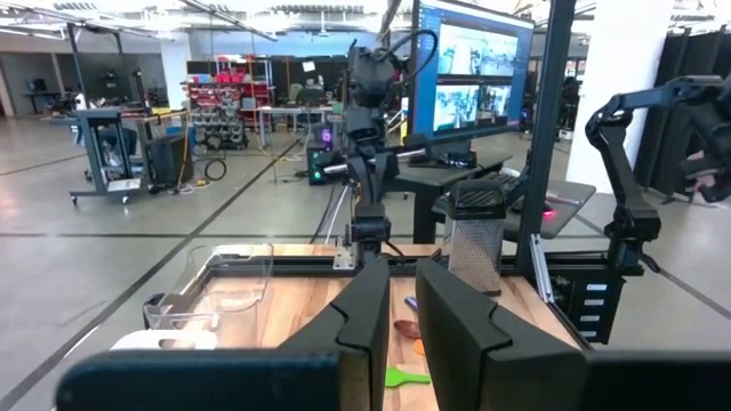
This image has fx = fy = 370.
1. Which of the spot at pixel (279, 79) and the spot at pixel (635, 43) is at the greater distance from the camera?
The spot at pixel (279, 79).
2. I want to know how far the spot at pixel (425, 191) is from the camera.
0.90 meters.
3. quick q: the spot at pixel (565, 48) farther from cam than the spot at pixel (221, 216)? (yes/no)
No.
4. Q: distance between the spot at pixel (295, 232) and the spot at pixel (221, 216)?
0.67 meters.
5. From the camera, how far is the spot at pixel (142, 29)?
3.84 meters.
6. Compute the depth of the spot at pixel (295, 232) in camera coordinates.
2.64 meters.
